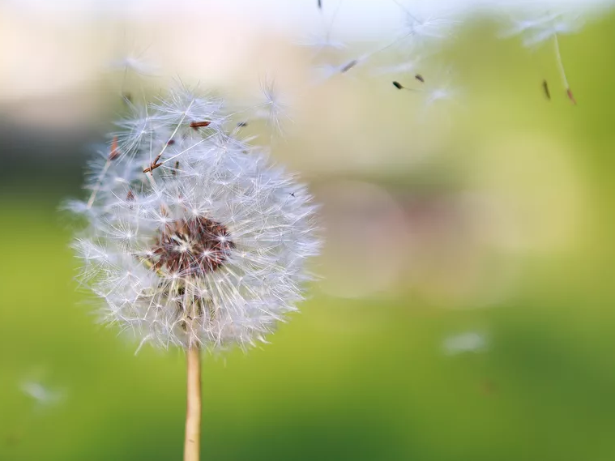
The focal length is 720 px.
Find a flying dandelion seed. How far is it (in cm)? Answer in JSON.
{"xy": [545, 34], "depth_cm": 14.1}
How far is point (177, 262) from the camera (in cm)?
11.9
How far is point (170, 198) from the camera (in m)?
0.121
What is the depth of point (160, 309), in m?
0.121
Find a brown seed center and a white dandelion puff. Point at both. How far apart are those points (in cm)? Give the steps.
Brown seed center: pixel (192, 247), depth ≈ 11.9 cm
White dandelion puff: pixel (194, 230), depth ≈ 12.0 cm
Gap across the image ≈ 0.3 cm
Depth gap = 12.0 − 11.9 = 0.1 cm
Distance = √(gap across the image² + depth gap²) = √(0.3² + 0.1²) = 0.3 cm
